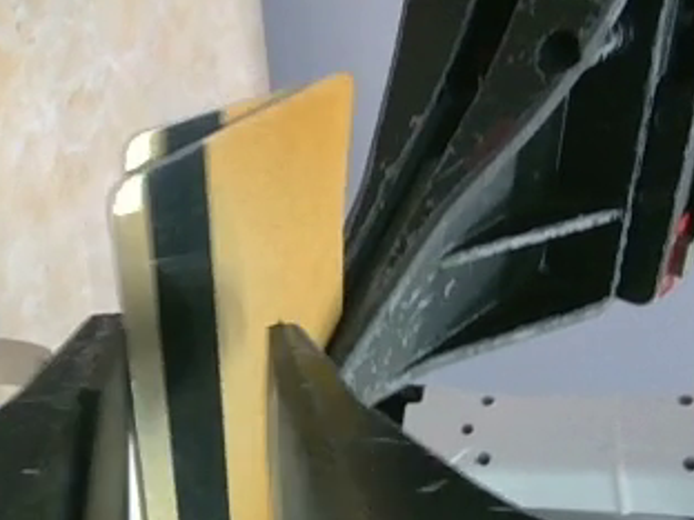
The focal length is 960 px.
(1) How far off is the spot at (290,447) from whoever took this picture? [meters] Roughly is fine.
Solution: About 0.11 m.
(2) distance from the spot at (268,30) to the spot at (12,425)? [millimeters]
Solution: Straight line: 742 mm.
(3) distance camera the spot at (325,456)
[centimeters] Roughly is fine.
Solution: It's 9 cm away.
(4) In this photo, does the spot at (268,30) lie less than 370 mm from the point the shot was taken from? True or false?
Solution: false
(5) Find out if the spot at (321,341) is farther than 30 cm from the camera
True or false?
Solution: false
